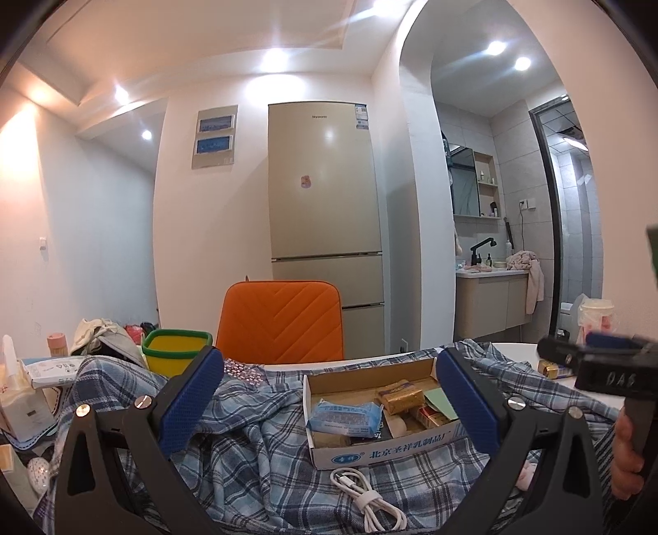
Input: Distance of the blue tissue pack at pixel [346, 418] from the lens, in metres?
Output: The blue tissue pack at pixel [346, 418] appears at a camera distance of 0.246 metres.
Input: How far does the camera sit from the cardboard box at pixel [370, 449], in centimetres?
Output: Seen from the camera, the cardboard box at pixel [370, 449] lies at a depth of 22.4 centimetres.
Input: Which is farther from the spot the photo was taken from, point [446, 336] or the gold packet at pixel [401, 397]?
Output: Comparing the gold packet at pixel [401, 397] and point [446, 336], the more distant object is point [446, 336].
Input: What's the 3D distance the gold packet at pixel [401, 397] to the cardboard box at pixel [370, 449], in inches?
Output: The distance of the gold packet at pixel [401, 397] from the cardboard box at pixel [370, 449] is about 3.9 inches.
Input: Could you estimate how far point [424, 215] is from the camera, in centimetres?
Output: The depth of point [424, 215] is 130.4 centimetres.
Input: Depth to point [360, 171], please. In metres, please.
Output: The camera is separated from point [360, 171] by 1.168 metres.
